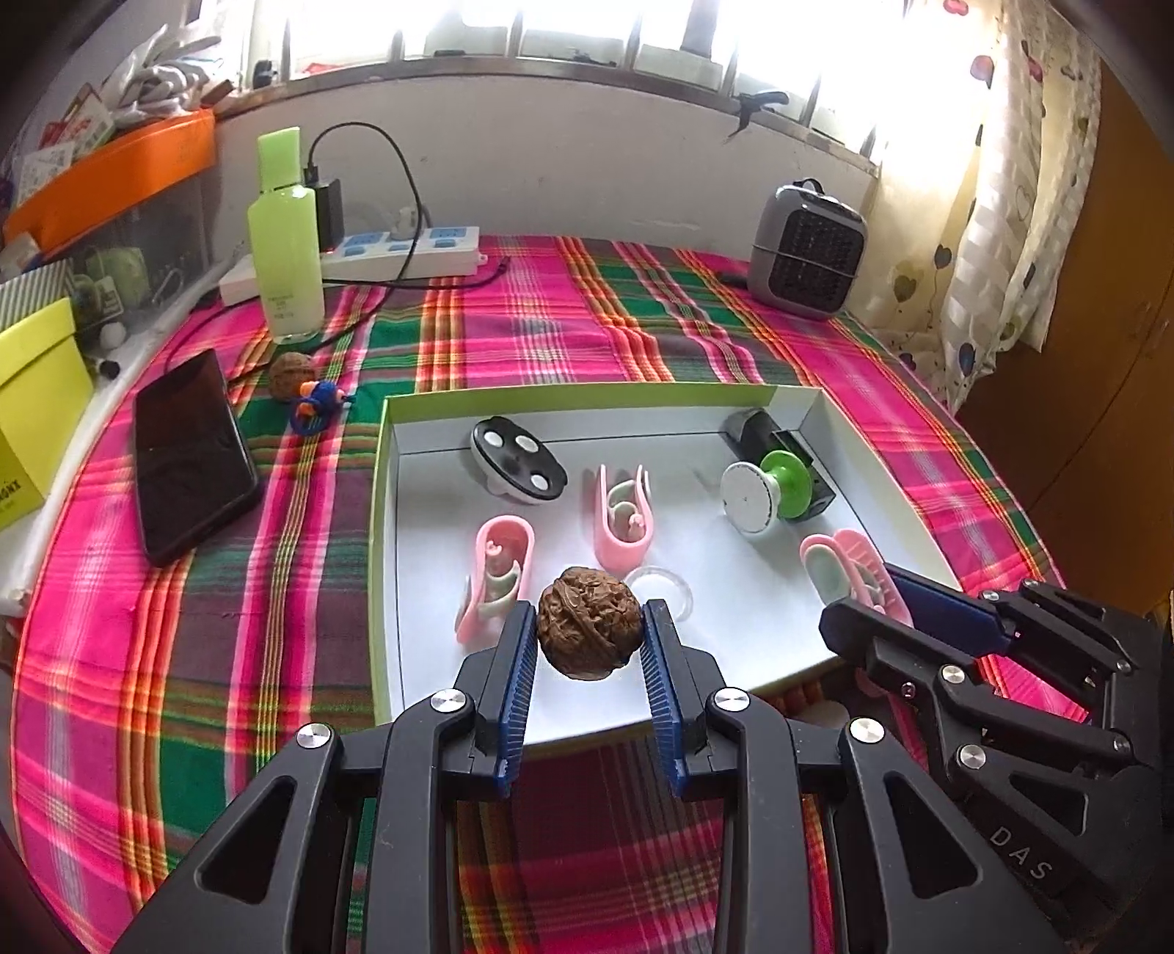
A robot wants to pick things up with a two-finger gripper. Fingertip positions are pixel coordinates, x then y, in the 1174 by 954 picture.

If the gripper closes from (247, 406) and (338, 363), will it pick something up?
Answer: Yes

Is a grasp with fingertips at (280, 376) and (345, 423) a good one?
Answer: Yes

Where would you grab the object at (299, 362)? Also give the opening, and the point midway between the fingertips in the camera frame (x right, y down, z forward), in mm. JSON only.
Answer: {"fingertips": [[316, 447], [326, 356]], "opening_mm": 87, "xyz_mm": [-148, -58, 217]}

